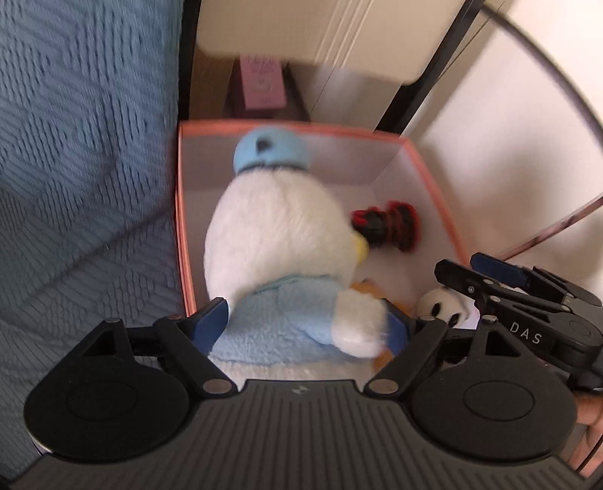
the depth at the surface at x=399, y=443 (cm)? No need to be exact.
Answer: 4 cm
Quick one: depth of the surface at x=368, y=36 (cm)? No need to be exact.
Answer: 20 cm
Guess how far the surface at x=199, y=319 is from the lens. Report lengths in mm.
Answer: 106 mm
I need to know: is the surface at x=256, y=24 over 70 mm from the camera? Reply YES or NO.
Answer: YES
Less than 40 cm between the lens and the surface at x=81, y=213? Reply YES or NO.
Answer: YES
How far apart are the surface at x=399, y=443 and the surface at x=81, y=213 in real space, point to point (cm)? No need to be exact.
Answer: 33 cm
